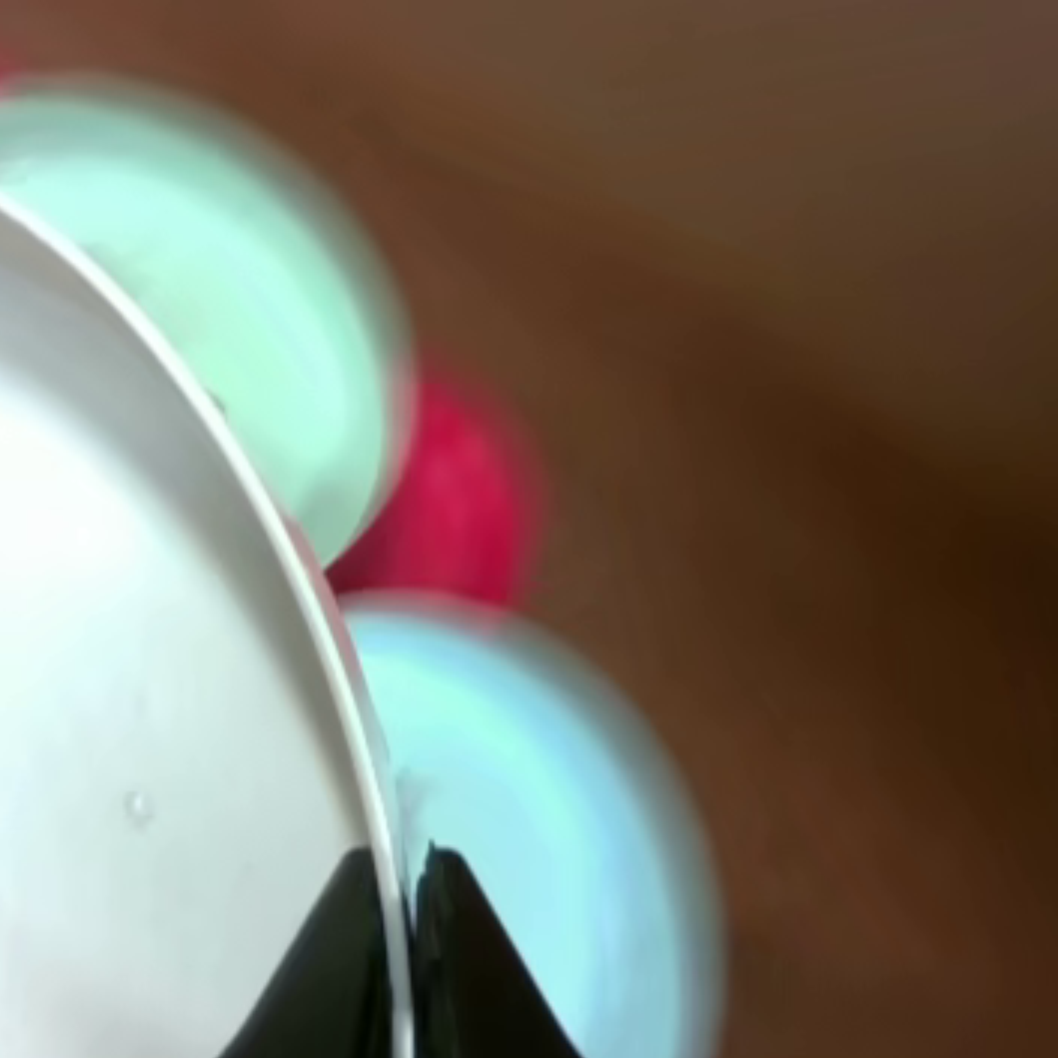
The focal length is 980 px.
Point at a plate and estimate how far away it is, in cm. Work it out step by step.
Location: (226, 241)
Edges: (32, 87), (397, 446)
Apparent span = sqrt((397 - 32)^2 + (446 - 87)^2) = 512 px
True span: about 18.8 cm
Depth = focal length * true span / apparent span = 980 * 18.8 / 512 = 36.0 cm
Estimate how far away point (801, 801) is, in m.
0.420
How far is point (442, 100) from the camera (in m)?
0.495
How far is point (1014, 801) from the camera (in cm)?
50.5
